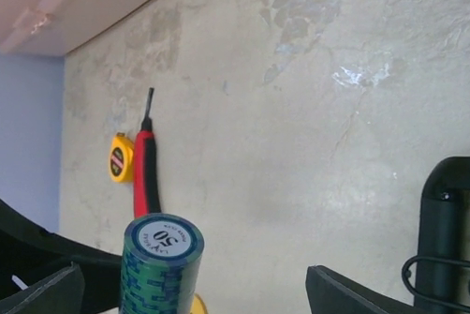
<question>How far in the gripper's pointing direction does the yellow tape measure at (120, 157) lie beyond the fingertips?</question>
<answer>33.4 centimeters in the pointing direction.</answer>
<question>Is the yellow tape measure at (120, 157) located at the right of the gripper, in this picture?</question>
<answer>No</answer>
